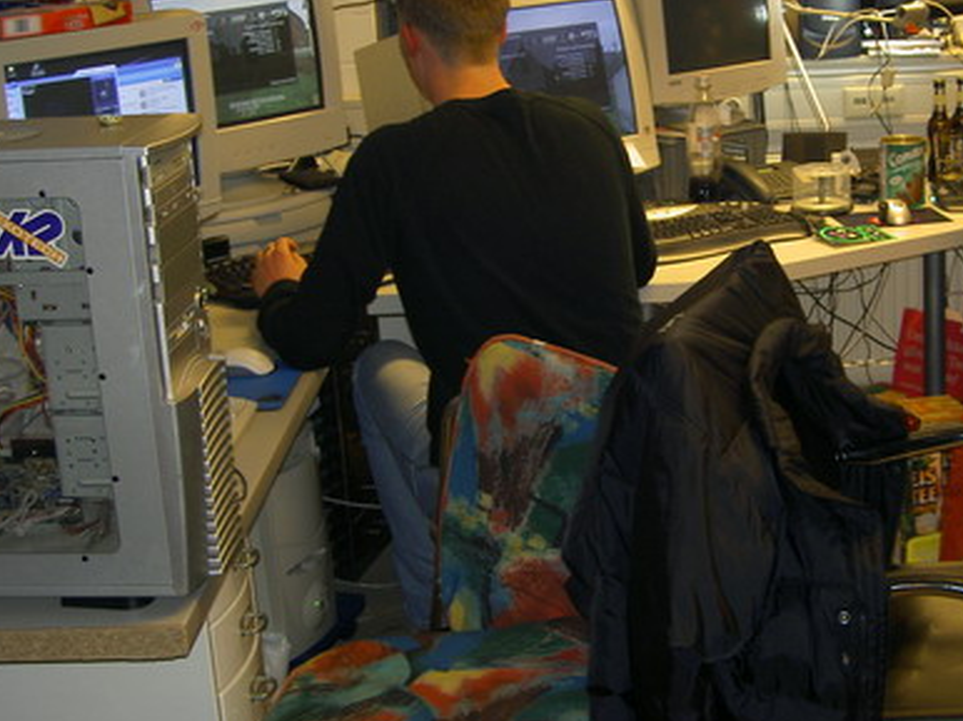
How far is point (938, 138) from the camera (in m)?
4.09
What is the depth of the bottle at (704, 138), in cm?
401.7
